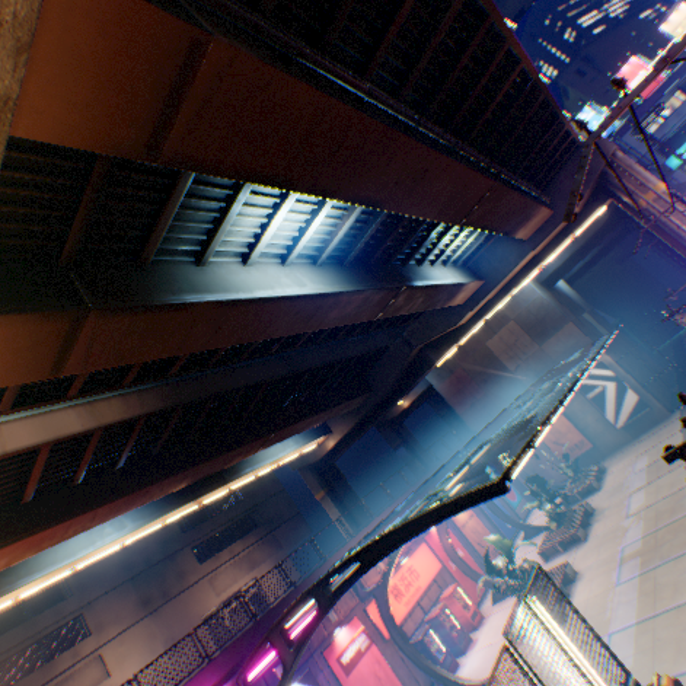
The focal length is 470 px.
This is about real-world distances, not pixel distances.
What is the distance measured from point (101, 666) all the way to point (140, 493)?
72.0 ft

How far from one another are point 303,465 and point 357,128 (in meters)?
33.7

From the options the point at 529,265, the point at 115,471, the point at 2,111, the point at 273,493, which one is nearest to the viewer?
the point at 2,111

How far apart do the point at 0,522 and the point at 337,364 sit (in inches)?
732

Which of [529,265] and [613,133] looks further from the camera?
[613,133]

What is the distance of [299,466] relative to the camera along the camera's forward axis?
40.1m

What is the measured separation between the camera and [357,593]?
2203 cm

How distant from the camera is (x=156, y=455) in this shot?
801 inches

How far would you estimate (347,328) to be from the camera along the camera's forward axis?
2458 cm

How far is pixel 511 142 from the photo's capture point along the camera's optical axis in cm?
2018

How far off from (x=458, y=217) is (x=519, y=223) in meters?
8.15

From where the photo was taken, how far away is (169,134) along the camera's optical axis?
6.95m

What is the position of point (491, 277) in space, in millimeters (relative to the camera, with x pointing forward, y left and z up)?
(29400, -9110, 4108)

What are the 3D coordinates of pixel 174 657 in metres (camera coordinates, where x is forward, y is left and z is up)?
(34.57, 12.62, -23.28)

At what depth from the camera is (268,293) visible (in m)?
13.2

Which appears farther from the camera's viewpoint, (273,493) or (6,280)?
(273,493)

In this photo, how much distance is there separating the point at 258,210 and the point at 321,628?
58.7ft

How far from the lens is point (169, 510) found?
2481cm

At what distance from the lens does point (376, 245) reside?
18929 mm

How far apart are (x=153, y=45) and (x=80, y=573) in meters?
39.5

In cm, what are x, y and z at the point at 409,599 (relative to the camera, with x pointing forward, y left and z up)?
(2427, -331, -1293)

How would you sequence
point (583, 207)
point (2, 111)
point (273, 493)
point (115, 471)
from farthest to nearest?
point (273, 493), point (583, 207), point (115, 471), point (2, 111)

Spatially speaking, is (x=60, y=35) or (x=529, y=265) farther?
(x=529, y=265)
